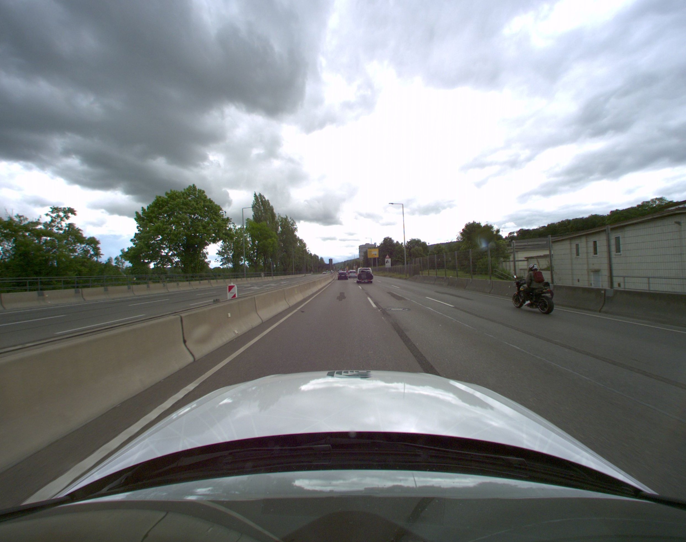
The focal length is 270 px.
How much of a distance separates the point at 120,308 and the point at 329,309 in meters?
10.1

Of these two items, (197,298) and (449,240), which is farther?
(449,240)

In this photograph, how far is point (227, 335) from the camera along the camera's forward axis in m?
5.97

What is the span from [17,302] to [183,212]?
63.8 ft

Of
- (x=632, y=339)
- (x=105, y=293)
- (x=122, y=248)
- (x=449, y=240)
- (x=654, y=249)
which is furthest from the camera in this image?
(x=449, y=240)

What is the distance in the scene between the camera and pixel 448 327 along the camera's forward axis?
707 centimetres

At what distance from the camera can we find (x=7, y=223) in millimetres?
17171

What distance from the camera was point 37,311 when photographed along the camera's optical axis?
39.3 ft

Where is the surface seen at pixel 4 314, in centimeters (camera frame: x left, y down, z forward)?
(1430, 180, 1147)

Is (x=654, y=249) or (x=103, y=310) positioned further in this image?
(x=654, y=249)

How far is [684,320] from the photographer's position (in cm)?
684

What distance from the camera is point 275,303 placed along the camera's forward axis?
33.3 feet

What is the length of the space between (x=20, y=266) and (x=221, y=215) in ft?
65.9

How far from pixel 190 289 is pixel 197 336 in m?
23.5

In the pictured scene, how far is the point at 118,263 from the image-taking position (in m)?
24.0

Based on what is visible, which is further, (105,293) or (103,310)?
(105,293)

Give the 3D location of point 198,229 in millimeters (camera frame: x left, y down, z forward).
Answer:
(15966, -4598, 29880)

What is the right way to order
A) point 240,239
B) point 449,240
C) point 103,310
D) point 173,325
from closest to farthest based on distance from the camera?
1. point 173,325
2. point 103,310
3. point 240,239
4. point 449,240

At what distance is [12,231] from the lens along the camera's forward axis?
17.3 metres

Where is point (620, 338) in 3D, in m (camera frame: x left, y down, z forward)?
(-5.99, 1.44, 5.75)

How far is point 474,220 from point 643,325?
3094 cm

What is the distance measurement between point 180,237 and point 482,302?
29164 mm

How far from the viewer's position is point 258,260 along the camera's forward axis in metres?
57.9
